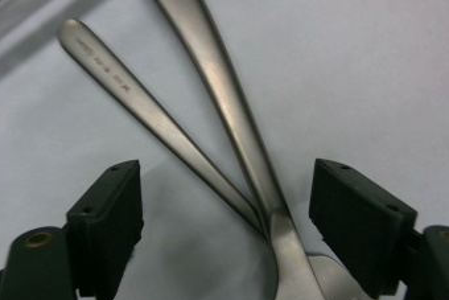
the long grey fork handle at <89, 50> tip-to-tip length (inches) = 4
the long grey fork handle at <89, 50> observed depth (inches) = 4
